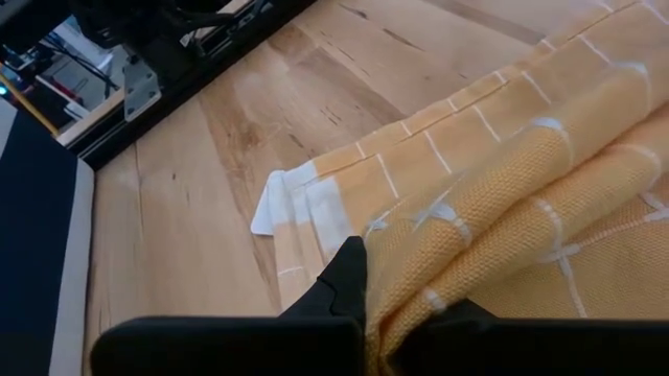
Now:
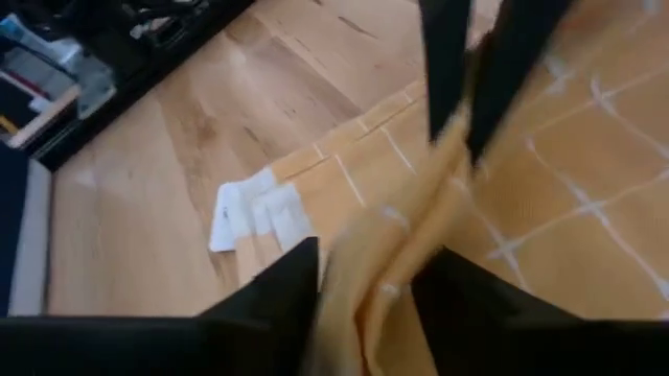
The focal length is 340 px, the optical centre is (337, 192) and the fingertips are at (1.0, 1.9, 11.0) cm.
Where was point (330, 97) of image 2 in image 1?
[378, 107]
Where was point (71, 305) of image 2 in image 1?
[115, 295]
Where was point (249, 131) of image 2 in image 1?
[293, 137]
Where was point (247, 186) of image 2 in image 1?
[289, 176]
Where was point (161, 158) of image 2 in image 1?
[204, 161]
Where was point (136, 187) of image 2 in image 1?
[179, 187]
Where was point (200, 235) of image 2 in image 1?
[243, 235]
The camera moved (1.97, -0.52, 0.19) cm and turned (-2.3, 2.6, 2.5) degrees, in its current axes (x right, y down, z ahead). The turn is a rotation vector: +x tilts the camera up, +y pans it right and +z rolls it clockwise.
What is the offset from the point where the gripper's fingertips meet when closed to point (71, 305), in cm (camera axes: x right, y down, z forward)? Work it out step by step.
Same point in image 1: (115, 295)
Lens distortion: small
With the camera's turn undone = (115, 295) rotated by (2.3, -2.6, -2.5) degrees = (100, 293)
Shift in x = 100 − 71 = 29 px
Pixels from centre = 100 − 337 = -237 px
Depth = (focal length × move right − pixels from centre × move ahead) / shift = (340 × 1.97 − (-237) × 0.19) / 29 = (669.8 − (-45.03)) / 29 = 714.83 / 29 = 24.6 cm
Right of the camera ≈ -19.5 cm
Down from the camera ≈ 8.4 cm
Offset = (right, down, depth) − fingertips = (-19.5, 8.4, 24.6) − (1.0, 1.9, 11.0) = (-20.5, 6.5, 13.6) cm
Between the fingers? no
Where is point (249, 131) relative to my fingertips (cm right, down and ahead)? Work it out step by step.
Same point in image 1: (293, 137)
Lens distortion: small
With the camera's turn undone = (293, 137) rotated by (2.3, -2.6, -2.5) degrees = (274, 125)
Shift in x = 274 − 249 = 25 px
Pixels from centre = 274 − 337 = -63 px
Depth = (focal length × move right − pixels from centre × move ahead) / shift = (340 × 1.97 − (-63) × 0.19) / 25 = (669.8 − (-11.97)) / 25 = 681.77 / 25 = 27.3 cm
Right of the camera = (x − centre x) × depth / focal length = (249 − 337) × 27.3 / 340 = -7.1 cm
Down from the camera = (y − centre y) × depth / focal length = (131 − 192) × 27.3 / 340 = -4.9 cm
Offset = (right, down, depth) − fingertips = (-7.1, -4.9, 27.3) − (1.0, 1.9, 11.0) = (-8.1, -6.8, 16.3) cm
Between the fingers? no
